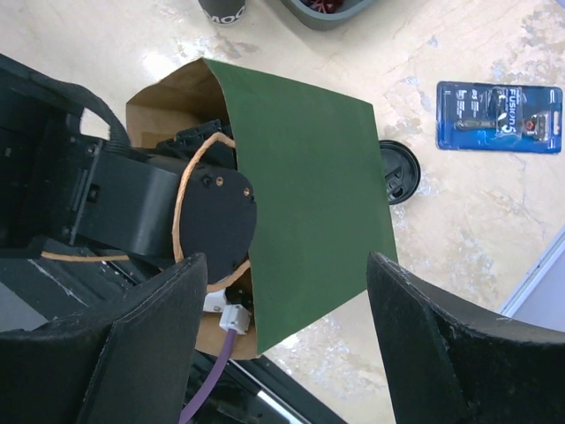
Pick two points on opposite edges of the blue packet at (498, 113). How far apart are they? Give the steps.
Real size ≈ 9.9 cm
Endpoints: (497, 150), (500, 85)
Size in pixels = √((500 − 497)² + (150 − 85)²) = 65 px
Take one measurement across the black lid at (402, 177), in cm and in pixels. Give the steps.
Real size ≈ 8.0 cm
Endpoints: (397, 142), (406, 198)
Size in pixels = √((406 − 397)² + (198 − 142)²) = 57 px
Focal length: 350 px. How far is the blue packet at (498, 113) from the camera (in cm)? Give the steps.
Distance = focal length × real size / size in pixels = 350 × 9.9 / 65 = 53.3 cm
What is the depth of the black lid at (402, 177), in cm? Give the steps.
Distance = focal length × real size / size in pixels = 350 × 8.0 / 57 = 49.1 cm
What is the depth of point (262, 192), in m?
0.243
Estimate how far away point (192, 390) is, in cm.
47.8
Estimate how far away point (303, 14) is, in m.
0.464
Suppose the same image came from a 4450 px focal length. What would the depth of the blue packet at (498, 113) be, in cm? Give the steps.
Distance = focal length × real size / size in pixels = 4450 × 9.9 / 65 = 677.8 cm
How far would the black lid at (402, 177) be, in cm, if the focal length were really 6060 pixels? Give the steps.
Distance = focal length × real size / size in pixels = 6060 × 8.0 / 57 = 850.5 cm
